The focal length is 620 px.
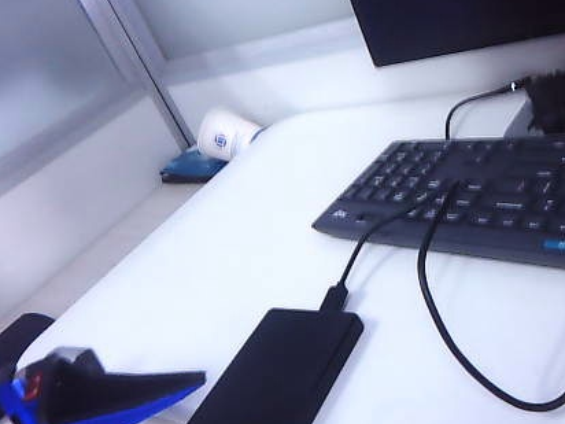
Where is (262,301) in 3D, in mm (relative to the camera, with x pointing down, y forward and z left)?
(71, 502, 16)

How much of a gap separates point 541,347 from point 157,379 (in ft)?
0.715

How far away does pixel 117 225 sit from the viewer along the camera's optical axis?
923 mm

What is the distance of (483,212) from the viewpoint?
437mm

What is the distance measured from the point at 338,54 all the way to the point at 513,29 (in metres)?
0.271

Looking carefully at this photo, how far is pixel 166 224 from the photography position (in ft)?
2.332

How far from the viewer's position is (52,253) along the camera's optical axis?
34.03 inches

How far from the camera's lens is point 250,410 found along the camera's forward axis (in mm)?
387

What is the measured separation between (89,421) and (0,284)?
544 millimetres

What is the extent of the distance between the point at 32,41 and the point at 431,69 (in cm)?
53.2

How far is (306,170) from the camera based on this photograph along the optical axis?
67.6cm

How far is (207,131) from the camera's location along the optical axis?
88.2 centimetres

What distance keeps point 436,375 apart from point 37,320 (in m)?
0.493

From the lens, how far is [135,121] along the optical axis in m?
0.964

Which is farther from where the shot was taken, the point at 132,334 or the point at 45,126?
the point at 45,126

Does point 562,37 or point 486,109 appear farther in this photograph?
point 486,109

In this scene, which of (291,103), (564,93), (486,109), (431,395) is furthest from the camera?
(291,103)

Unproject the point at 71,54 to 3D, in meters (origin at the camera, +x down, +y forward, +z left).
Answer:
(-0.221, 0.906, 0.293)

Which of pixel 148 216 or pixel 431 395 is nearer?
pixel 431 395

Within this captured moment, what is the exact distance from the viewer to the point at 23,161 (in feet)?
2.775

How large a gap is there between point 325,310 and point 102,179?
1.876ft

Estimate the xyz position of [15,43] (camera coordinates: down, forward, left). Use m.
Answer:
(-0.219, 0.847, 0.345)

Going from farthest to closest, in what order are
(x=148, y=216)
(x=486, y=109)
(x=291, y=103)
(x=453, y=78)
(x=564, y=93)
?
(x=148, y=216) → (x=291, y=103) → (x=453, y=78) → (x=486, y=109) → (x=564, y=93)
